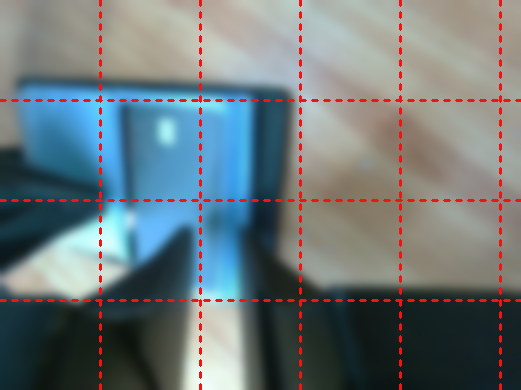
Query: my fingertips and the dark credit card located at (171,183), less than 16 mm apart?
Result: No
